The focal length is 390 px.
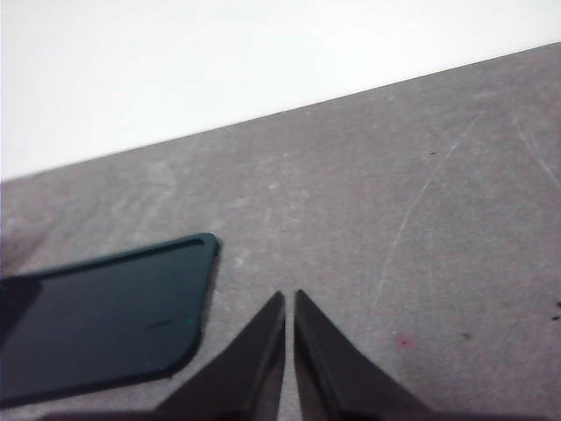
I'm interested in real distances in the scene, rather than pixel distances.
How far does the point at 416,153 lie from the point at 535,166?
0.118m

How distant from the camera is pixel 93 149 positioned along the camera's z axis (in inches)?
28.90

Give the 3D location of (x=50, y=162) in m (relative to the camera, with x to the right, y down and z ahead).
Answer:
(-0.445, -0.088, 0.746)

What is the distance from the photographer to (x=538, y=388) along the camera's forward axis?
205 millimetres

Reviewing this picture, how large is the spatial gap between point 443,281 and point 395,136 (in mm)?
266

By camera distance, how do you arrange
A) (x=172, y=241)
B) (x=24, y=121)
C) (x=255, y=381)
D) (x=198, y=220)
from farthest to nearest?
(x=24, y=121) → (x=198, y=220) → (x=172, y=241) → (x=255, y=381)

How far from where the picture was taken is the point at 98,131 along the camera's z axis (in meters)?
0.716

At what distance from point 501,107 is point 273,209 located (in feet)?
1.047

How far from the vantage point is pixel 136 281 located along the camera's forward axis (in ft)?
1.225

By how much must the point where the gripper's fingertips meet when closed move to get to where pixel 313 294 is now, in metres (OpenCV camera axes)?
(0.019, 0.036, 0.180)

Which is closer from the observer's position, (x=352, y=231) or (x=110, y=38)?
(x=352, y=231)

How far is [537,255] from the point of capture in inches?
11.03

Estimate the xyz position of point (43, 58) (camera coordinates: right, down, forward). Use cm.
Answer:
(-40.2, -24.9, 65.3)

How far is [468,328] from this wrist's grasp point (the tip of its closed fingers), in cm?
17.1

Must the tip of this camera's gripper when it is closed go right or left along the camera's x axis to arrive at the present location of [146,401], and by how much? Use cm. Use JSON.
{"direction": "left", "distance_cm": 9.3}

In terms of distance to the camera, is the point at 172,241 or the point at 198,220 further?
the point at 198,220

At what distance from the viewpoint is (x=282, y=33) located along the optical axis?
63.8 cm

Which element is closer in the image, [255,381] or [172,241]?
[255,381]

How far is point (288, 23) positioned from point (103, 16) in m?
0.290

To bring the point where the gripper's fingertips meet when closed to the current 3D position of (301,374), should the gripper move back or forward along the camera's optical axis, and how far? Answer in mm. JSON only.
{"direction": "back", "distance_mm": 19}

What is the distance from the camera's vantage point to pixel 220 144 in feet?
2.110

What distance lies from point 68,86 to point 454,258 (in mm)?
672

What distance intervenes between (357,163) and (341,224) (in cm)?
12.0

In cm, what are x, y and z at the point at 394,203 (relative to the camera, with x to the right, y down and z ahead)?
(10.3, -0.6, 38.0)

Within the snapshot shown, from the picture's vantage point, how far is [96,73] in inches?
26.22

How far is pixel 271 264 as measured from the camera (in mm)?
349

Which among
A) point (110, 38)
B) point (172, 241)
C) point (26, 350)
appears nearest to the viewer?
point (26, 350)
